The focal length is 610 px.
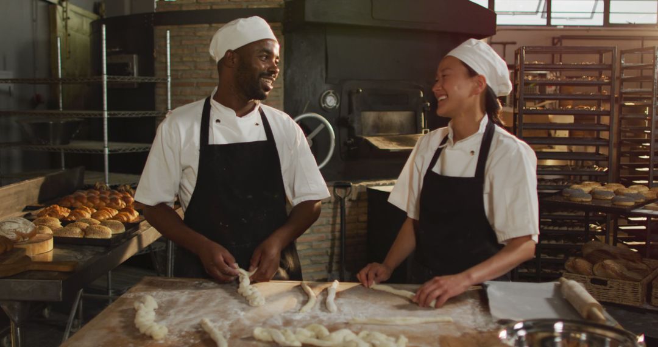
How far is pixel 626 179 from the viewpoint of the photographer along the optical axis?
665 cm

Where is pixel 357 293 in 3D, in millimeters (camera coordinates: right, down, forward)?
(90, 375, 1893)

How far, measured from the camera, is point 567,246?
195 inches

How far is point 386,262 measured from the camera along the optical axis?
2.10 m

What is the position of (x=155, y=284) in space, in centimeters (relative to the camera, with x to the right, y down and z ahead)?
(-56, 36, 194)

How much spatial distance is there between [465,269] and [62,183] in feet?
9.16

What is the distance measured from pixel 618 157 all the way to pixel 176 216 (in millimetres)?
6008

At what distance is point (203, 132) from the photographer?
2219 millimetres

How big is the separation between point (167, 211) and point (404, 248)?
861 millimetres

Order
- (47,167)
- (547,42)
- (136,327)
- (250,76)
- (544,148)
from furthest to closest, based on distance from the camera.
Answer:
(547,42) → (544,148) → (47,167) → (250,76) → (136,327)

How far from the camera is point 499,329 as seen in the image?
1.63 meters

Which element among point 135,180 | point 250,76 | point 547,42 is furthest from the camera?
point 547,42

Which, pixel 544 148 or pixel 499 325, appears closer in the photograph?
pixel 499 325

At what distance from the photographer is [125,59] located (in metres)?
5.57

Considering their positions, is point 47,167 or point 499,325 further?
point 47,167

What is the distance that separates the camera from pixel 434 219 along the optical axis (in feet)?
6.93

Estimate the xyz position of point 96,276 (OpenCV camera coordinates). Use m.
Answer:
(-0.93, 0.41, 2.43)

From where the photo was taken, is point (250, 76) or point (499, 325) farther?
point (250, 76)

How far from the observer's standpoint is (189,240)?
2.07 metres

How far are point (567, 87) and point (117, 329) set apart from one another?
30.9ft

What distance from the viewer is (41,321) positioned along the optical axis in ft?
13.6

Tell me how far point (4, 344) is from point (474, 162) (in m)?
2.63

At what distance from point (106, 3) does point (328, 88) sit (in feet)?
12.3
